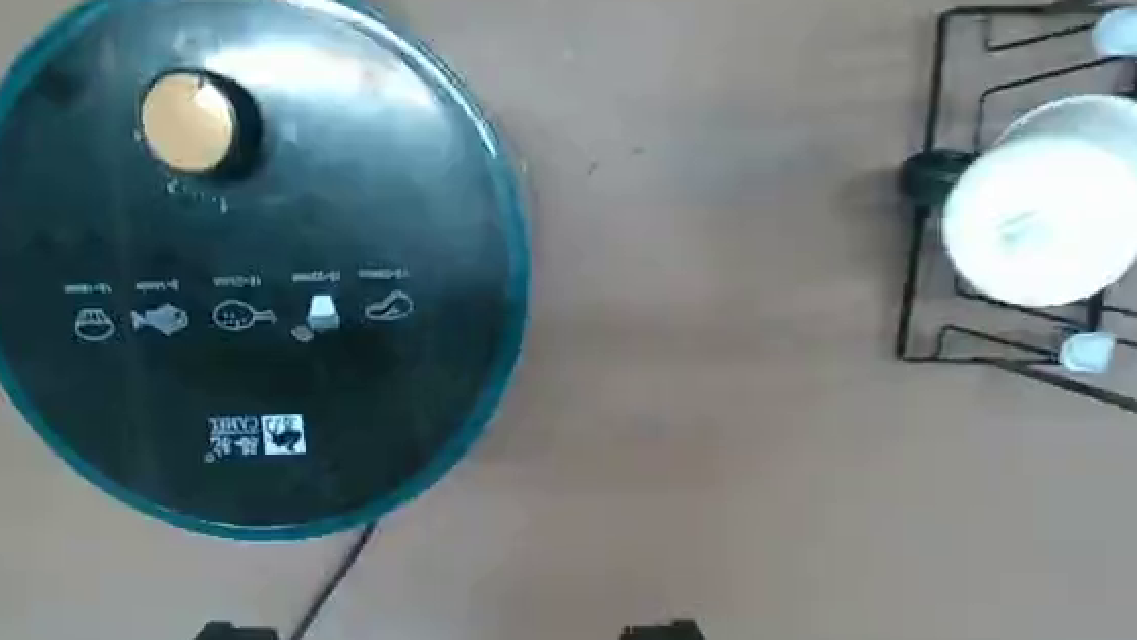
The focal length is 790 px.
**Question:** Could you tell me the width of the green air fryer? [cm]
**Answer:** 20.9

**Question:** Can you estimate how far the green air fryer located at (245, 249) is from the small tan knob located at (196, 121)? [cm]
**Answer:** 4.7

